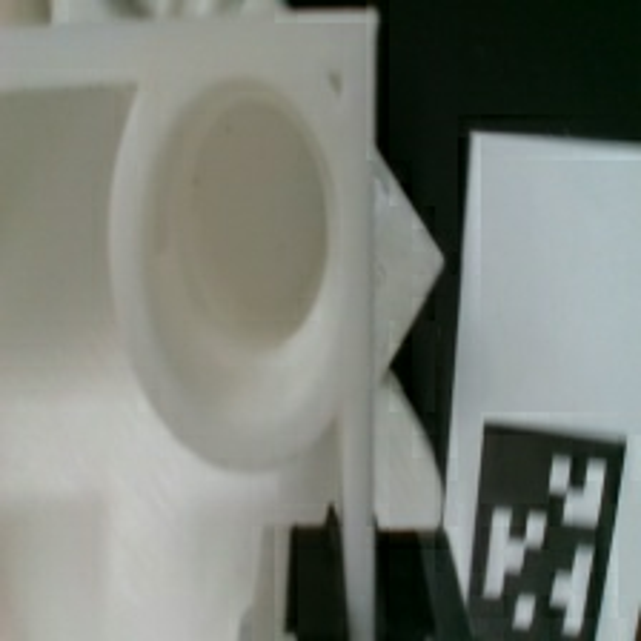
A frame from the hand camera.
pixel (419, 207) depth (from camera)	14.4cm
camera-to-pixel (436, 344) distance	15.0cm
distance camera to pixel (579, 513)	15.8cm
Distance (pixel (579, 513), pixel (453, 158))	8.4cm
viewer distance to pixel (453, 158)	14.2cm
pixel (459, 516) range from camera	15.9cm
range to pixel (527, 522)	15.9cm
